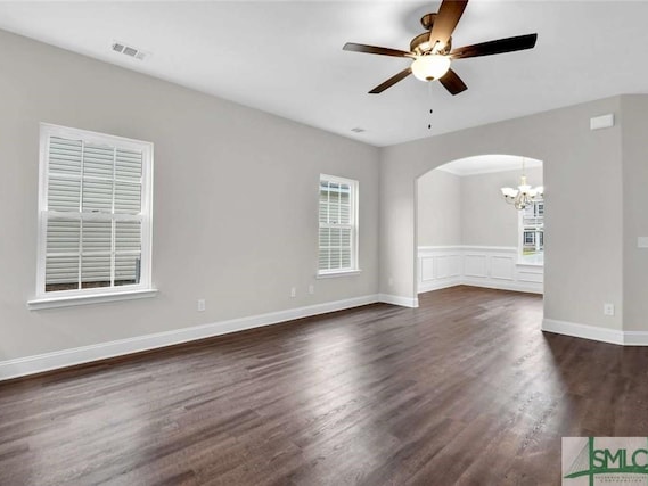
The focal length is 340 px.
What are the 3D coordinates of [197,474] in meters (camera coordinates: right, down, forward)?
(-0.65, 1.18, 1.70)

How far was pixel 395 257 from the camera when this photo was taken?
620 cm

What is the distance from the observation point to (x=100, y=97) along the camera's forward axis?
323cm

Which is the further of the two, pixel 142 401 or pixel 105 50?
pixel 105 50

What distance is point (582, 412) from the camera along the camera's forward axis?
7.85ft

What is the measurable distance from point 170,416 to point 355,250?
4.24 metres

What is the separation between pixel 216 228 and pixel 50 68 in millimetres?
2126

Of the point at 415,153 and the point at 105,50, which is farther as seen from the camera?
the point at 415,153

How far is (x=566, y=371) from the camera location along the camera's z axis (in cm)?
315

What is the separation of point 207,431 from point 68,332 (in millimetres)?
1919

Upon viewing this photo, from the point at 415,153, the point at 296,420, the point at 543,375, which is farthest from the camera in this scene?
the point at 415,153

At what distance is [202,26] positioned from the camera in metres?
2.71

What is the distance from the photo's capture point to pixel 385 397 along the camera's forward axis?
101 inches

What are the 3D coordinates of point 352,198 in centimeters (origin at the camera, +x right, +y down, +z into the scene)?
(51, -80, 608)

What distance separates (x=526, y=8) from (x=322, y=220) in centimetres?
365

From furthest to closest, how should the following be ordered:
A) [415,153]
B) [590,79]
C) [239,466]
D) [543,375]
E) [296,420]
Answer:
1. [415,153]
2. [590,79]
3. [543,375]
4. [296,420]
5. [239,466]

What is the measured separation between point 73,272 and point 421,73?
3.49 m

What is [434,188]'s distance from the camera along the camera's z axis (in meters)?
8.23

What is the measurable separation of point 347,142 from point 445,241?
4193mm

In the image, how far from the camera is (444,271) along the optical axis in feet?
27.8

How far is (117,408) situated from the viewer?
7.68 feet

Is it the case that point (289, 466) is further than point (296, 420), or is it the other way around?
point (296, 420)

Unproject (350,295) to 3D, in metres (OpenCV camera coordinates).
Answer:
(0.45, 0.91, 5.88)
